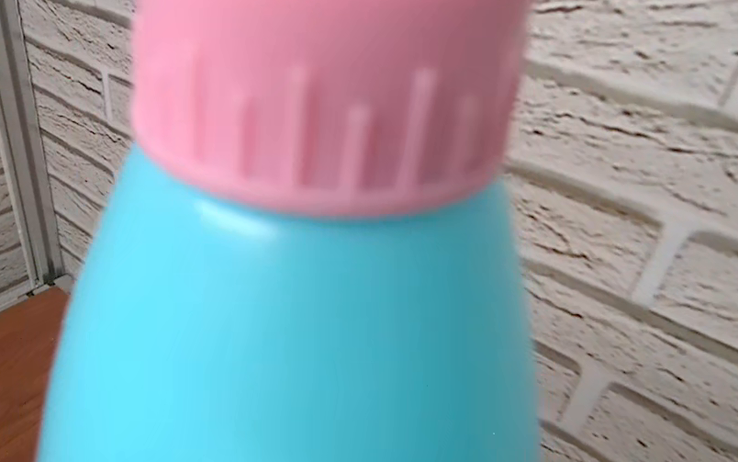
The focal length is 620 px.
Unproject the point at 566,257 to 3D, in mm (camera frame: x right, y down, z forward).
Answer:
(106, 17, 372)

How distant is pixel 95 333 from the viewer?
0.056 metres

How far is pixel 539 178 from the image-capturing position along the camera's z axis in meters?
0.368

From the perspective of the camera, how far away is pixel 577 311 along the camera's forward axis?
1.233 feet

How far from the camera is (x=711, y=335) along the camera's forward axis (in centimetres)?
34.1

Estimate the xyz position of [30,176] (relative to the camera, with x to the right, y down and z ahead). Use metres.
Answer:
(-0.393, -0.060, 0.681)

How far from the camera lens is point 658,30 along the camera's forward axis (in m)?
0.319

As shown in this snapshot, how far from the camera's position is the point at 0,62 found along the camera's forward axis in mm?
618

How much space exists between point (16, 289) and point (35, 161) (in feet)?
0.536

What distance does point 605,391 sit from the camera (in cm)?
38.0

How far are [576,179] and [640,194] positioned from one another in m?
0.031

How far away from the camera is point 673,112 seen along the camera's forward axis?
325 millimetres

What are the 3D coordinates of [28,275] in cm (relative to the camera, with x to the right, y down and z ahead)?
(-43.2, 4.9, 72.7)

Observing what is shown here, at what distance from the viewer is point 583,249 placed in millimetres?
365
